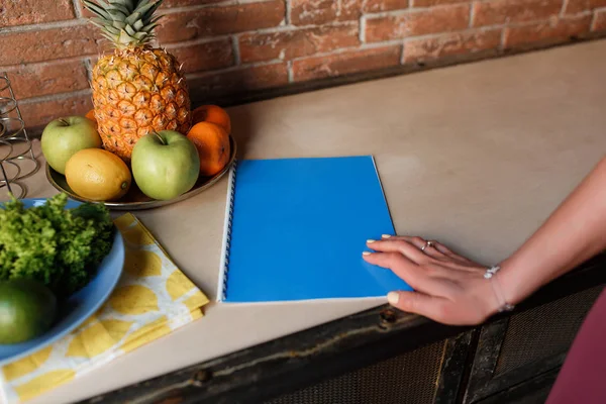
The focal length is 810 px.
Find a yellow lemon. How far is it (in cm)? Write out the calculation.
Position in the image: (98, 175)
Endpoints: (66, 166), (130, 183)
Size in the image = √((130 - 66)² + (183 - 166)²) = 66 px
Real size ≈ 8.2 cm
Distance from the camera = focal length × real size / size in the image = 810 × 8.2 / 66 = 100.6 cm
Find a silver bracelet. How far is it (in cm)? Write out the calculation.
Position in the image: (497, 288)
Endpoints: (489, 268), (506, 310)
Size in the image = √((506 - 489)² + (310 - 268)²) = 45 px
Real size ≈ 5.1 cm
Distance from the camera = focal length × real size / size in the image = 810 × 5.1 / 45 = 91.8 cm
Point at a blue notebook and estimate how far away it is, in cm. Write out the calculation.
Position in the image: (304, 230)
Endpoints: (223, 244), (389, 216)
Size in the image = √((389 - 223)² + (244 - 216)²) = 168 px
Real size ≈ 20.8 cm
Distance from the camera = focal length × real size / size in the image = 810 × 20.8 / 168 = 100.3 cm
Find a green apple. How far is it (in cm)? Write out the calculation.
Position in the image: (165, 165)
Endpoints: (134, 146), (195, 182)
Size in the image = √((195 - 134)² + (182 - 146)²) = 71 px
Real size ≈ 8.6 cm
Distance from the camera = focal length × real size / size in the image = 810 × 8.6 / 71 = 98.1 cm
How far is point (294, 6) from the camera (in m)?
1.27
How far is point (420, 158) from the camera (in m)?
1.14
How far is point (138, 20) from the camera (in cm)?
99.6
